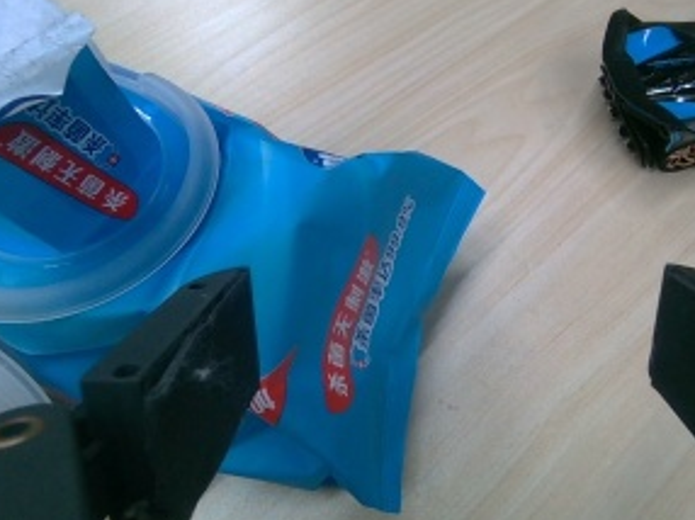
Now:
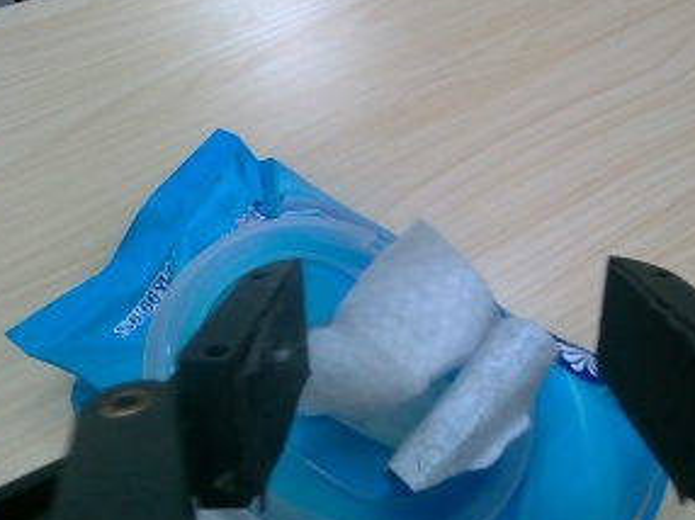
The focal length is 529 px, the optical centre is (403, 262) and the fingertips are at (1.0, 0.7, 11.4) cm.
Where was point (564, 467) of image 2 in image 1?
[242, 216]
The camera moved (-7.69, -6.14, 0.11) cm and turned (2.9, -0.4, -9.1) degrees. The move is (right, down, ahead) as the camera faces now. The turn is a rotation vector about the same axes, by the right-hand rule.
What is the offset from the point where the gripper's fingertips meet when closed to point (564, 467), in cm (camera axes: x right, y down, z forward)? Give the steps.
In image 1: (242, 216)
Lens distortion: small
With the camera's turn undone = (242, 216) rotated by (-2.9, 0.4, 9.1) degrees = (254, 218)
Parallax in x = 254 - 564 = -310 px
Pixels from centre = 254 - 403 = -149 px
Depth = (focal length * move right - pixels from centre * move ahead) / parallax = (529 * (-7.69) - (-149) * 0.11) / (-310) = (-4068.01 - (-16.39)) / (-310) = -4051.62 / (-310) = 13.1 cm
Right of the camera = (x - centre x) * depth / focal length = (564 - 403) * 13.1 / 529 = 4.0 cm
Down from the camera = (y - centre y) * depth / focal length = (467 - 262) * 13.1 / 529 = 5.1 cm
Offset = (right, down, depth) - fingertips = (4.0, 5.1, 13.1) - (1.0, 0.7, 11.4) = (3.0, 4.4, 1.7) cm
If I closed now, would that point be between the fingertips? no
